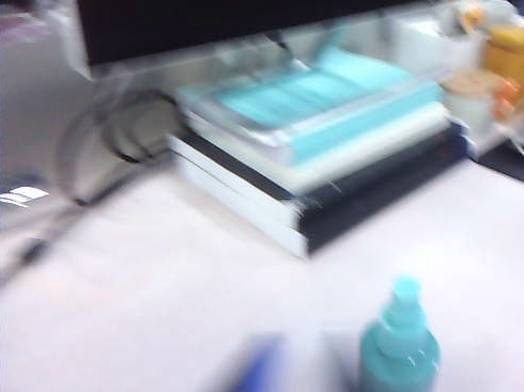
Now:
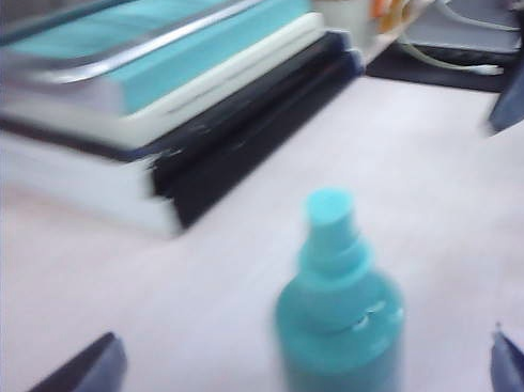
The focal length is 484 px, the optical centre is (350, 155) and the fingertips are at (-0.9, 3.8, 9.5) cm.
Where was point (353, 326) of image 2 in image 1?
[404, 362]
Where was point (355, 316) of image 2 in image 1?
[405, 357]
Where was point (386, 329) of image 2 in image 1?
[423, 370]
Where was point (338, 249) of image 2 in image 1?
[403, 314]
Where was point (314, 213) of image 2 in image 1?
[395, 288]
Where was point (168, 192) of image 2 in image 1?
[306, 233]
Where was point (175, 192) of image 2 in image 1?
[311, 234]
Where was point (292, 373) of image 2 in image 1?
[365, 374]
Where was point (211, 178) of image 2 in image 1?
[335, 226]
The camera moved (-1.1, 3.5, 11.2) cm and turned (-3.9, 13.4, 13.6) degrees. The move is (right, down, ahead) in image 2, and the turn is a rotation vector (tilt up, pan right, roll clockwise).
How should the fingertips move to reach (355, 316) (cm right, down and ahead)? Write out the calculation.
Same point in image 1: (405, 357)
Lens distortion: small
With the camera's turn undone = (405, 357) rotated by (3.9, -13.4, -13.6) degrees = (333, 313)
Shift in x = 333 − 355 = -22 px
Pixels from centre = 333 − 350 = -17 px
Depth = (focal length × move right − pixels from centre × move ahead) ÷ shift = (484 × (-1.1) − (-17) × 11.2) ÷ (-22) = (-532.4 − (-190.4)) ÷ (-22) = -342 ÷ (-22) = 15.5 cm
Right of the camera = (x − centre x) × depth ÷ focal length = (355 − 350) × 15.5 ÷ 484 = 0.2 cm
Down from the camera = (y − centre y) × depth ÷ focal length = (316 − 155) × 15.5 ÷ 484 = 5.2 cm
From the fingertips = (right, down, depth) − fingertips = (0.2, 5.2, 15.5) − (-0.9, 3.8, 9.5) = (1.1, 1.4, 6.0) cm
If I closed now, would that point be between the fingertips? no
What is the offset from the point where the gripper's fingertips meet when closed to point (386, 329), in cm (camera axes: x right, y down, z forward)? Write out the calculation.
Same point in image 1: (423, 370)
Lens distortion: small
With the camera's turn undone = (423, 370) rotated by (3.9, -13.4, -13.6) degrees = (352, 319)
Shift in x = 352 − 386 = -34 px
Pixels from centre = 352 − 350 = 2 px
Depth = (focal length × move right − pixels from centre × move ahead) ÷ shift = (484 × (-1.1) − 2 × 11.2) ÷ (-34) = (-532.4 − 22.4) ÷ (-34) = -554.8 ÷ (-34) = 16.3 cm
Right of the camera = (x − centre x) × depth ÷ focal length = (386 − 350) × 16.3 ÷ 484 = 1.2 cm
Down from the camera = (y − centre y) × depth ÷ focal length = (329 − 155) × 16.3 ÷ 484 = 5.9 cm
From the fingertips = (right, down, depth) − fingertips = (1.2, 5.9, 16.3) − (-0.9, 3.8, 9.5) = (2.1, 2.1, 6.8) cm
If I closed now, would that point be between the fingertips? no
